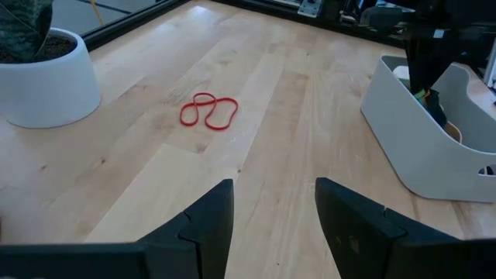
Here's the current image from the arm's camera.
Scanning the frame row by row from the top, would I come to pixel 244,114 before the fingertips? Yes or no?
Yes.

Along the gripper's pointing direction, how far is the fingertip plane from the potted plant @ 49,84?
15.1 cm.

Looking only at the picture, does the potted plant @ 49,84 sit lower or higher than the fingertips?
Higher.

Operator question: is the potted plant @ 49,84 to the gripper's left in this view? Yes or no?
Yes.

